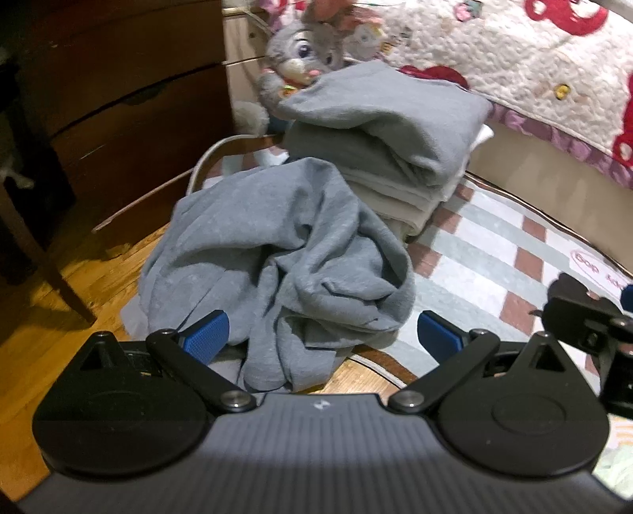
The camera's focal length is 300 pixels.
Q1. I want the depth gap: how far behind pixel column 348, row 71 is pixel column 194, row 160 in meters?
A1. 0.081m

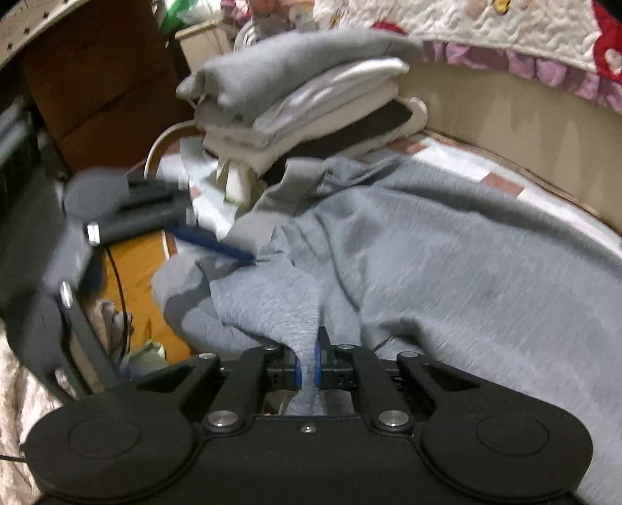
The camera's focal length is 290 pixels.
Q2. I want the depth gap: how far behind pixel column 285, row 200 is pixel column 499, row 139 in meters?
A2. 0.060m

